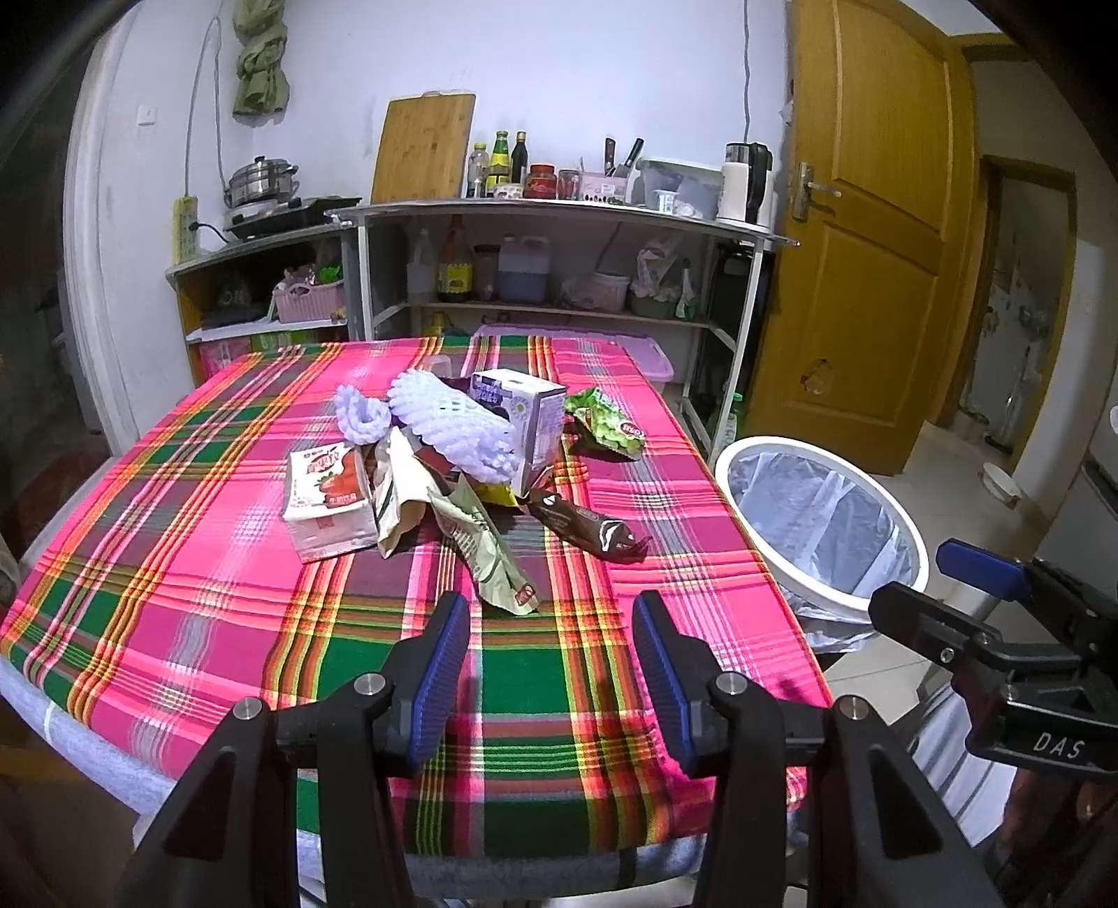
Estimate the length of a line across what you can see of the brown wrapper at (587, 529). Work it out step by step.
Real size ≈ 7.9 cm
Edge pixels: (527, 504), (644, 553)
Size in the image = sqrt((644 - 527)^2 + (553 - 504)^2) = 127 px
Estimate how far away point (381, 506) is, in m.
0.23
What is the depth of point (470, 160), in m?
1.07
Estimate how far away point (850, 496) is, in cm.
41.3
